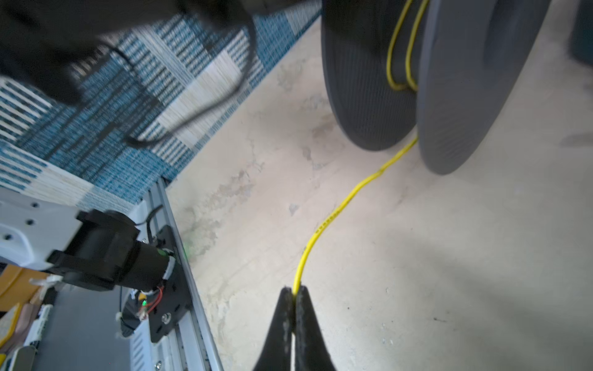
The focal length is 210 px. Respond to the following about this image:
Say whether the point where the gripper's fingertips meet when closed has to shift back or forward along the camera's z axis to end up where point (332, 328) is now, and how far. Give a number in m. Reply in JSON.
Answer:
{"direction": "forward", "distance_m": 0.101}

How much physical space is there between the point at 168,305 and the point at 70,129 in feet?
1.445

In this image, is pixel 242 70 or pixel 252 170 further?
pixel 242 70

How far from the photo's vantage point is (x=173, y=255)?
1.190 feet

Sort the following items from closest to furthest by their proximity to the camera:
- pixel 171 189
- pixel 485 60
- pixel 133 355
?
pixel 485 60 < pixel 133 355 < pixel 171 189

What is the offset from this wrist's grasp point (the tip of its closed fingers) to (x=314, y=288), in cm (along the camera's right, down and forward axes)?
(2.4, 5.5, 12.8)

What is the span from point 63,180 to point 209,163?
13.29 inches

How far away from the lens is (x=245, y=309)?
252mm

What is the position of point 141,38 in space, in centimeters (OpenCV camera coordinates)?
(-33.9, -30.4, 46.6)

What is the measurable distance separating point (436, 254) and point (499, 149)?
0.380 ft

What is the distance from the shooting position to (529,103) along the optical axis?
0.208 meters

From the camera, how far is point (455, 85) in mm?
112

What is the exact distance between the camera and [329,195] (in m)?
0.273

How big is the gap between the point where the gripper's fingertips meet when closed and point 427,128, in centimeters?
10.8

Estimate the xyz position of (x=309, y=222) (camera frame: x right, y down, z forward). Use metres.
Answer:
(0.021, 0.048, 0.268)

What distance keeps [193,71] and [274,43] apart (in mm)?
256

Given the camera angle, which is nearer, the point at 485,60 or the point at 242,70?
the point at 485,60

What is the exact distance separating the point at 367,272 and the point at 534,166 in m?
0.169

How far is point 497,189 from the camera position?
0.186 metres

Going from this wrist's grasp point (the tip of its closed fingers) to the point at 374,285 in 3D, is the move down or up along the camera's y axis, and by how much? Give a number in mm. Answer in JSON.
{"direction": "down", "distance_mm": 40}

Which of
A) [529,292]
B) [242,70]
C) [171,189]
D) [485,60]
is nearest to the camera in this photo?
[485,60]

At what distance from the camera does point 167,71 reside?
20.31 inches

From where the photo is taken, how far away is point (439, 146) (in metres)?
0.130

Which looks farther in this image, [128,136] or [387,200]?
[128,136]

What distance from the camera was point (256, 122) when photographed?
0.474 m

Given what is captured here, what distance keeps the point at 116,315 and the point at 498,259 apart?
536mm

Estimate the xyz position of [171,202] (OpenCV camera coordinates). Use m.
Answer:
(-0.284, 0.043, 0.486)
